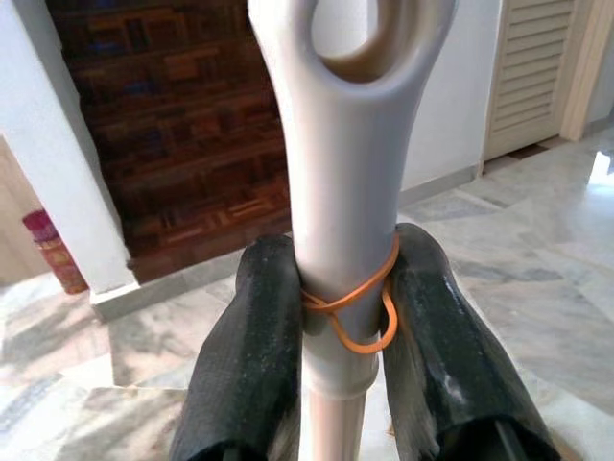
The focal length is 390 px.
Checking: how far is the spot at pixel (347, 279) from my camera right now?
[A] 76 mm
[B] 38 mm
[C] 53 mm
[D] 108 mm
A
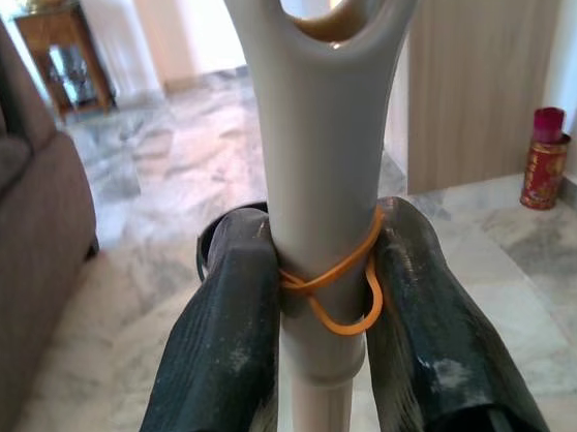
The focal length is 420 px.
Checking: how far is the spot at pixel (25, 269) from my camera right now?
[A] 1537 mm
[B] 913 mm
B
